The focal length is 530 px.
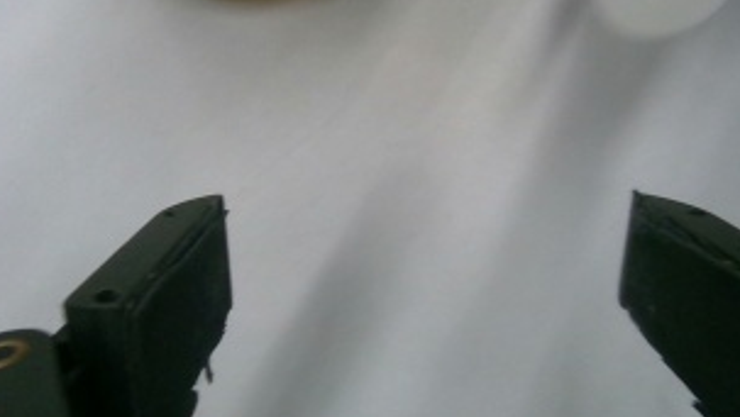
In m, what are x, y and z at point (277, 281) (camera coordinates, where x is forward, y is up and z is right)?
(0.161, -0.022, -0.028)

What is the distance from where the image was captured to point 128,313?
64 mm

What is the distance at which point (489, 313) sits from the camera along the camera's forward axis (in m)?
0.16

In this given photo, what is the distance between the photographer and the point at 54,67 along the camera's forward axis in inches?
7.03

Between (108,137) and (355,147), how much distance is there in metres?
0.08

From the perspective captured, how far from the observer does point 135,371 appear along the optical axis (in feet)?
0.22

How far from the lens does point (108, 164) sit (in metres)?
0.17

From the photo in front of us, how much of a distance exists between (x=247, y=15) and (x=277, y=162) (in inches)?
2.24

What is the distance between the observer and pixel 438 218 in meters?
0.17

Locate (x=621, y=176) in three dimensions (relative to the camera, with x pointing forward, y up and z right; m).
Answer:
(0.173, 0.010, 0.082)

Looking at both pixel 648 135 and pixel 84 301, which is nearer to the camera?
pixel 84 301

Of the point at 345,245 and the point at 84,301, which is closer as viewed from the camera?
the point at 84,301

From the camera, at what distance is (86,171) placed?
0.555 ft

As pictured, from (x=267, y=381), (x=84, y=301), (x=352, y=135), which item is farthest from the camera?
(x=352, y=135)

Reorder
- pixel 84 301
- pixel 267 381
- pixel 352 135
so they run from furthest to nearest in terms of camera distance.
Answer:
pixel 352 135
pixel 267 381
pixel 84 301

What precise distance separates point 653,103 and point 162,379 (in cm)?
17.6

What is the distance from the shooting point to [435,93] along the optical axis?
180mm

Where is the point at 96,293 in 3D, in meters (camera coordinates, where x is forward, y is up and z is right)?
(0.066, -0.011, -0.034)

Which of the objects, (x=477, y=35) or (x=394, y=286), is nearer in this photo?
(x=394, y=286)

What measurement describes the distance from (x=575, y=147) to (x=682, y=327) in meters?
0.10

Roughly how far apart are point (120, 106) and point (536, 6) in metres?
0.15

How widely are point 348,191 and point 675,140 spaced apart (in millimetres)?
111

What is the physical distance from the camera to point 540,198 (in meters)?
0.17
